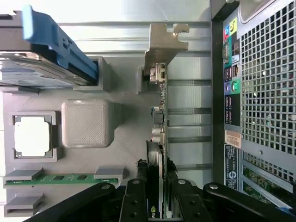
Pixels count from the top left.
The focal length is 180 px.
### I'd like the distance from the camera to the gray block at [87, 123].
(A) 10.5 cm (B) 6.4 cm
A

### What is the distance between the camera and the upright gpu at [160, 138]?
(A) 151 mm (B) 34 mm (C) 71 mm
A

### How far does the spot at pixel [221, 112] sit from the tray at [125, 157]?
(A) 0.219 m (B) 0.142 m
B

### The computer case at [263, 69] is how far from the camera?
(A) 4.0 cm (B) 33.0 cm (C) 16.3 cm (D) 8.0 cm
C

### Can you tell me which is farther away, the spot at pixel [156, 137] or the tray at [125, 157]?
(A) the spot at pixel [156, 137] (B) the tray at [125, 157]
B

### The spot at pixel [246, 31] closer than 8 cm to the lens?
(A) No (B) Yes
A

